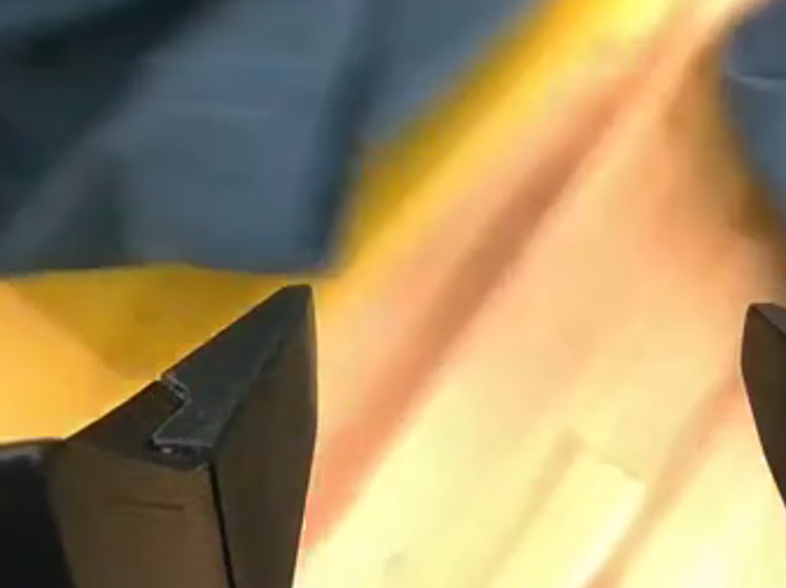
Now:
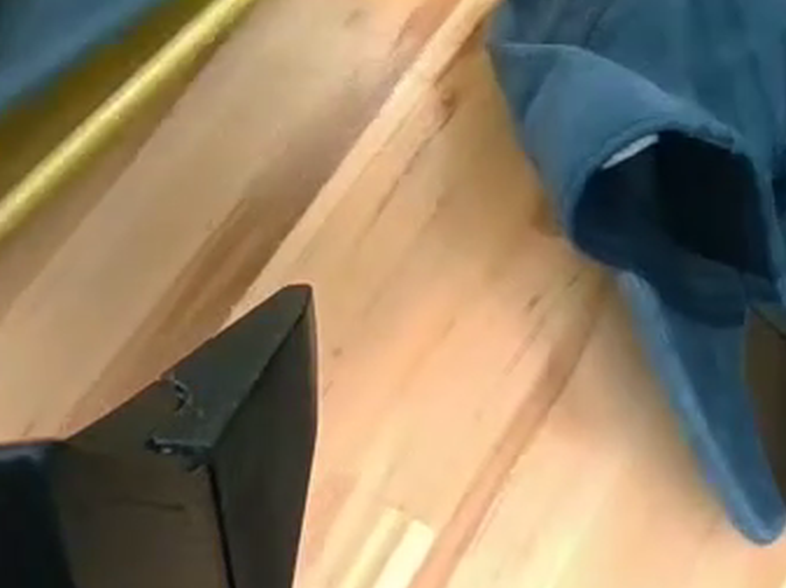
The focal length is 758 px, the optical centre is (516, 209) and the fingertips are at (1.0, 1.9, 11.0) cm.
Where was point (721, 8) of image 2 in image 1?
out of view
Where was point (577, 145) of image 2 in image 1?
out of view
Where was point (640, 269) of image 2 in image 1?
out of view
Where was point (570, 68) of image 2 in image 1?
out of view
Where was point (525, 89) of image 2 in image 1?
[760, 118]
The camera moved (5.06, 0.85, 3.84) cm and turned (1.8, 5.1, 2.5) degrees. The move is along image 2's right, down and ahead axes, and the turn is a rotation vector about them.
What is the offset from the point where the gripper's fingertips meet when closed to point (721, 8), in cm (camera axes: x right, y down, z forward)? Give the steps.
Match in image 1: out of view, so can't triangulate
Depth by eye ≈ 23.9 cm
Right of the camera = (x - centre x) * depth / focal length = (721 - 516) * 23.9 / 758 = 6.5 cm
Down from the camera = (y - centre y) * depth / focal length = (8 - 209) * 23.9 / 758 = -6.3 cm
Offset = (right, down, depth) - fingertips = (6.5, -6.3, 23.9) - (1.0, 1.9, 11.0) = (5.5, -8.2, 12.9) cm
Would the fingertips close on that exact spot? no
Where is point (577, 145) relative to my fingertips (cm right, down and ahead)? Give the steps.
Match in image 1: out of view, so can't triangulate
Depth by eye ≈ 17.8 cm
Right of the camera = (x - centre x) * depth / focal length = (577 - 516) * 17.8 / 758 = 1.4 cm
Down from the camera = (y - centre y) * depth / focal length = (145 - 209) * 17.8 / 758 = -1.5 cm
Offset = (right, down, depth) - fingertips = (1.4, -1.5, 17.8) - (1.0, 1.9, 11.0) = (0.4, -3.4, 6.8) cm
Would the fingertips close on that exact spot? no
